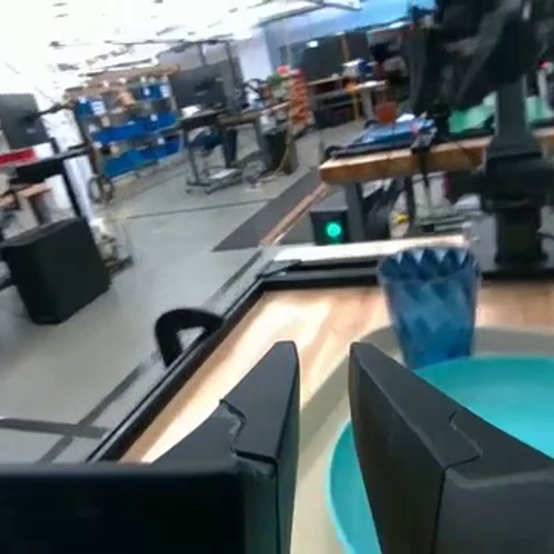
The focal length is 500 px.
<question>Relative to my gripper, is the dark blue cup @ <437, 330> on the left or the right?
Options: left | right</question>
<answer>right</answer>
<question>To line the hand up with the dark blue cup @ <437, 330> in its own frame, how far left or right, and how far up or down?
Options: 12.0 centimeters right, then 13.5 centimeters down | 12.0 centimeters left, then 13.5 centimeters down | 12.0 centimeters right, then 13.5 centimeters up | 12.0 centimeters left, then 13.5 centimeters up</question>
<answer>12.0 centimeters right, then 13.5 centimeters down</answer>
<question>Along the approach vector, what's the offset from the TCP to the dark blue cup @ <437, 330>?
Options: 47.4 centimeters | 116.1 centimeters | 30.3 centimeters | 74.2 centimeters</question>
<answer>30.3 centimeters</answer>
